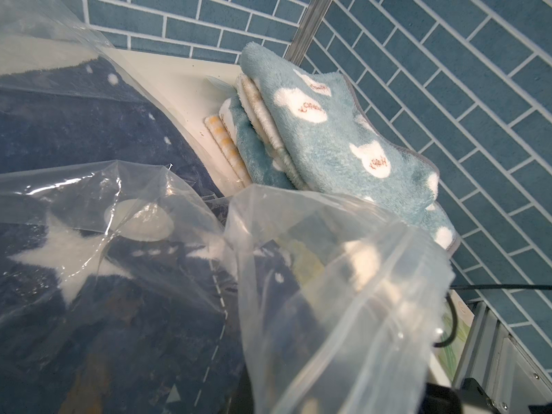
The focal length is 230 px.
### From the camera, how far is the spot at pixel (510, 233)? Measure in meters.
0.460

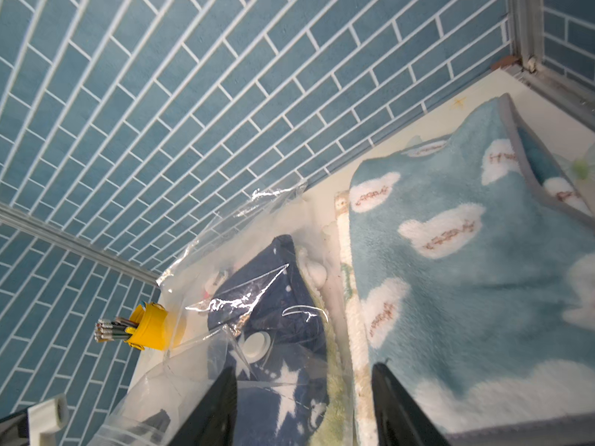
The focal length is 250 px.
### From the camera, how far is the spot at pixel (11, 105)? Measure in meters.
0.505

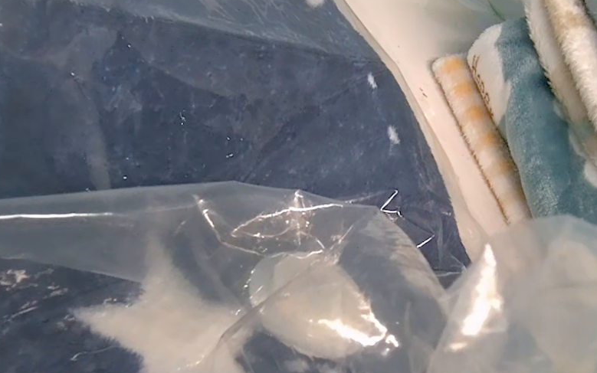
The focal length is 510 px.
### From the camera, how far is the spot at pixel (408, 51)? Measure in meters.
0.410

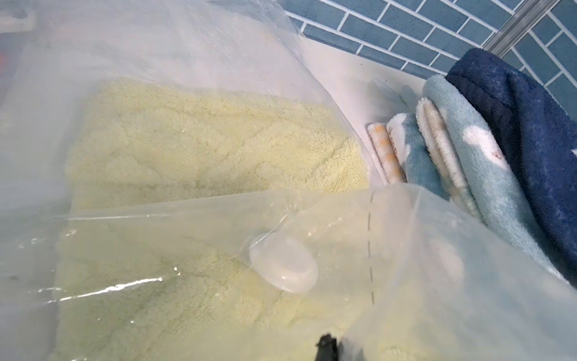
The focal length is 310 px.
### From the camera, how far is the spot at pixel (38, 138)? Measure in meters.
0.247

